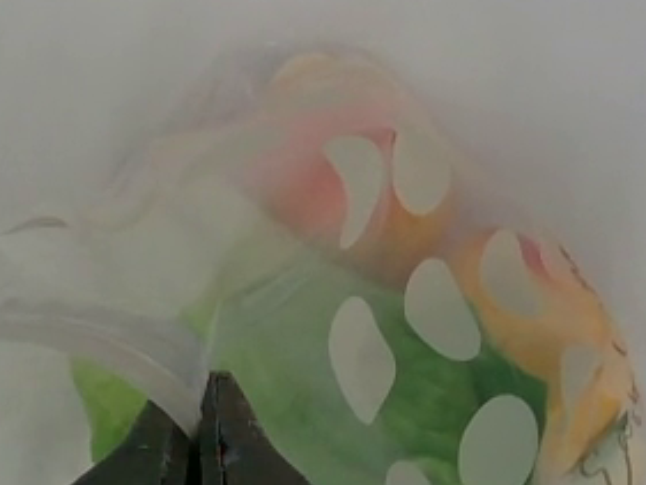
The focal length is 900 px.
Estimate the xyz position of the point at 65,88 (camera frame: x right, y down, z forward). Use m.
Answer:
(-0.110, -0.066, 0.377)

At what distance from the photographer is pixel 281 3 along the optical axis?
15.10 inches

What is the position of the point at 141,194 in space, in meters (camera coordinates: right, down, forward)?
(-0.074, -0.020, 0.362)

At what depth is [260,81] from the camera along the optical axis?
37.7 centimetres

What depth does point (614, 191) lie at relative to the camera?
372mm

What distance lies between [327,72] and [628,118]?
0.400ft

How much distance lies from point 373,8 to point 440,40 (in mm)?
31

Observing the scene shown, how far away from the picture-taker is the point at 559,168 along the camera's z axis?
0.373m

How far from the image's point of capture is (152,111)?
1.232ft

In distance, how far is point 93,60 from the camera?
0.379 meters

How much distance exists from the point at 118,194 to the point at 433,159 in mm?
128

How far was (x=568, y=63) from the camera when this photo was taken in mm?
381

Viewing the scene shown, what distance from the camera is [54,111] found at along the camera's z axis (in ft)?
1.231

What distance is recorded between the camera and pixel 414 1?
0.384 meters

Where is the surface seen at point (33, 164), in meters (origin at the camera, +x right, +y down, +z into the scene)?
(-0.123, -0.033, 0.371)
